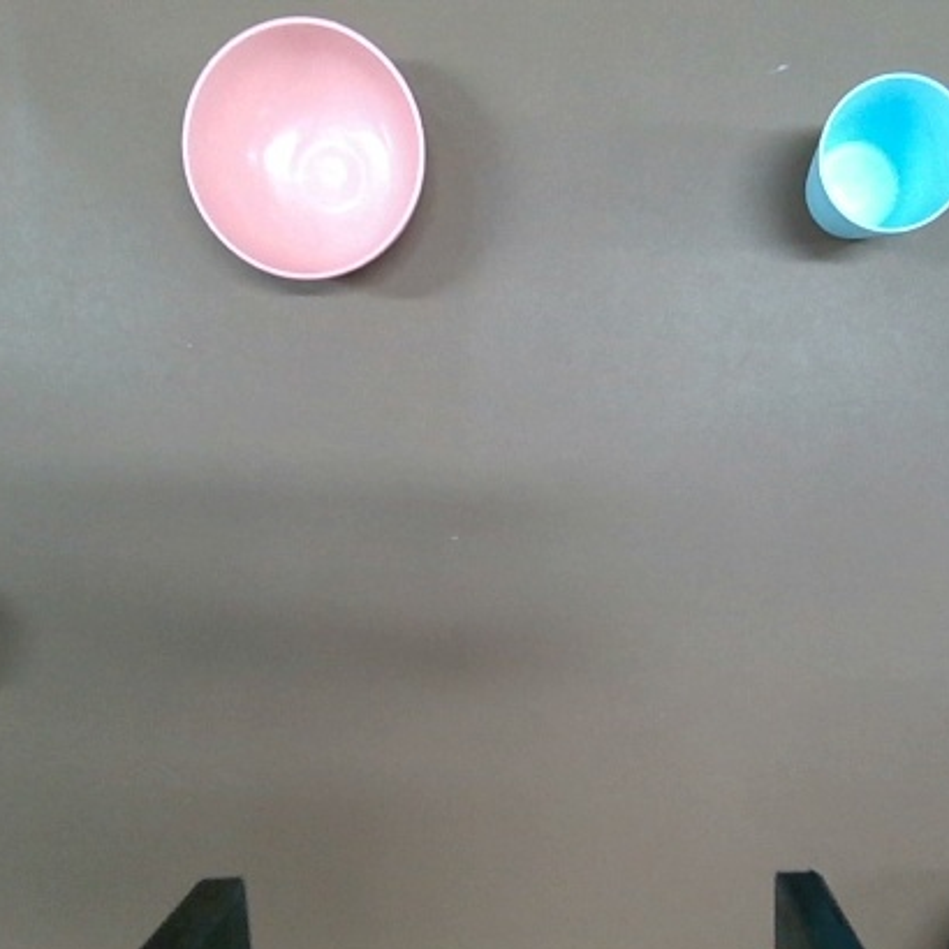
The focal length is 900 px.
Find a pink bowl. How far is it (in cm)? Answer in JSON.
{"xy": [304, 137], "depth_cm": 52.4}
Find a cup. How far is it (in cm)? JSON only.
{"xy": [889, 163], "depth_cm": 51.8}
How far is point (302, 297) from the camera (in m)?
0.552
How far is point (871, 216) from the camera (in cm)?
52.5
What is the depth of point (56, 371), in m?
0.567
